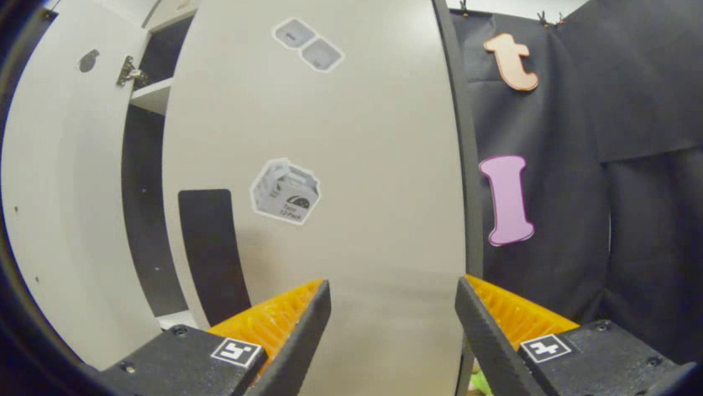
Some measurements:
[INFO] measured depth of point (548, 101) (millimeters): 701
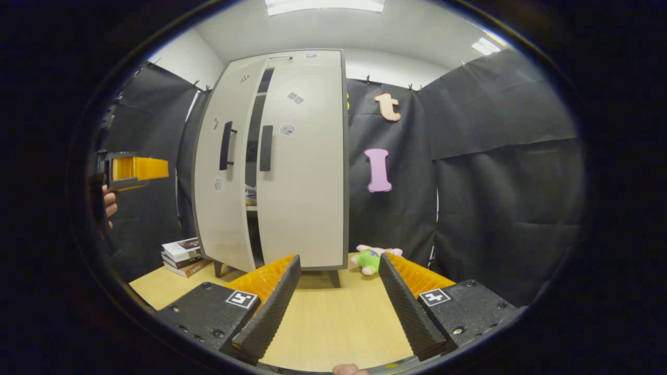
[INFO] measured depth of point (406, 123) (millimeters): 1050
